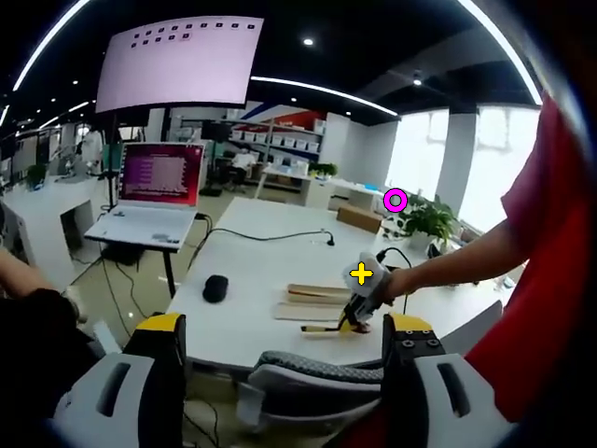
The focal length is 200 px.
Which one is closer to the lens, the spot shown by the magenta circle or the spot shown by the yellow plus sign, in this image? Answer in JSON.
{"result": "spot shown by the yellow plus sign"}
